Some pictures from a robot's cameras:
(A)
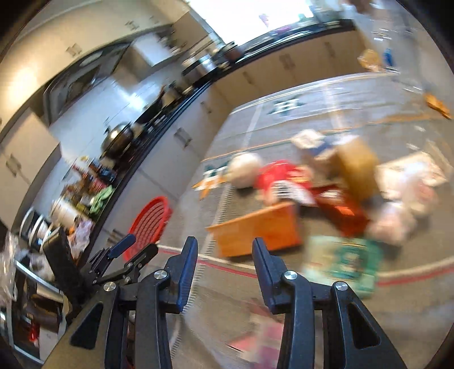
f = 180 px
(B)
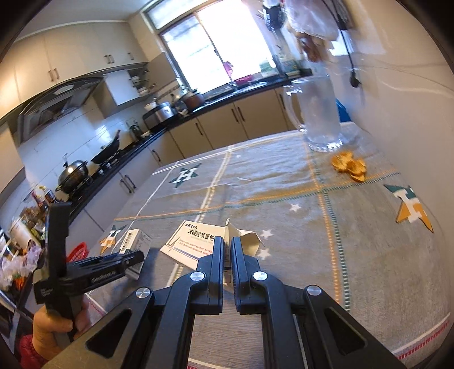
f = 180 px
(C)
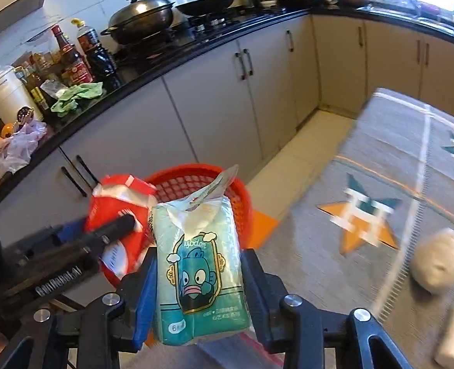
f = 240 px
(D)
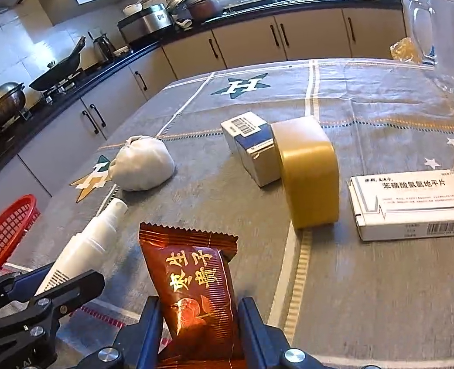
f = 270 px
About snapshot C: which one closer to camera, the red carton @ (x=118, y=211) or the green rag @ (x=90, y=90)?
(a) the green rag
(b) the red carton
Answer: (b)
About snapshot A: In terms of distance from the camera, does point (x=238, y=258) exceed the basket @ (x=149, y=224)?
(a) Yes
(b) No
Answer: (b)
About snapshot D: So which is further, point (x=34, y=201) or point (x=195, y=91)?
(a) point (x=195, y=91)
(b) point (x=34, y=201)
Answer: (a)
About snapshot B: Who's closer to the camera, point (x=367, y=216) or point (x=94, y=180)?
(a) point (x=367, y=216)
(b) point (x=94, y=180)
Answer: (a)
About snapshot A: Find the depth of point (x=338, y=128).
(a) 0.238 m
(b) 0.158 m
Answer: (a)
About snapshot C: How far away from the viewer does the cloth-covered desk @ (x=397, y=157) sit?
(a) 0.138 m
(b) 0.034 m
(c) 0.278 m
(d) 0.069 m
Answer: (c)
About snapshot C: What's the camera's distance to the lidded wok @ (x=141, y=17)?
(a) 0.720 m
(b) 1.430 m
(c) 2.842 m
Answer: (a)
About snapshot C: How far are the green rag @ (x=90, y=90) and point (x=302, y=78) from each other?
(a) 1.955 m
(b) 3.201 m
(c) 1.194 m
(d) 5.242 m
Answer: (c)
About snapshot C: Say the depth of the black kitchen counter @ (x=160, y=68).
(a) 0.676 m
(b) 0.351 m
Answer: (a)
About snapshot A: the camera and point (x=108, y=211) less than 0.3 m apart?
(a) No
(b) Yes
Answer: (a)
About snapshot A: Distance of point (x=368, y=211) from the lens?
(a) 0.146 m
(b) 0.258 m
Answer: (a)
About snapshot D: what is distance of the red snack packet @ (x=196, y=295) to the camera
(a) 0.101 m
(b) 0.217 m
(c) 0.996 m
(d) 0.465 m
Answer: (a)
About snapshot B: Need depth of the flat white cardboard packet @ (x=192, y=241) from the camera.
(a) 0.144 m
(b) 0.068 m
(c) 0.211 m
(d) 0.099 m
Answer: (a)
